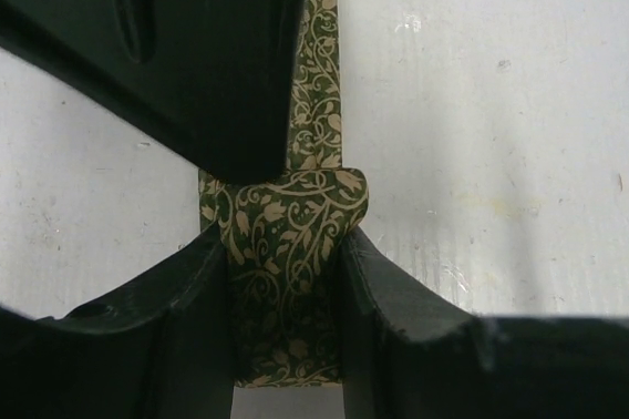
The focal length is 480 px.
Q: How far are the gripper fingertips from the small coil at column 291, row 228?
A: 1.2 inches.
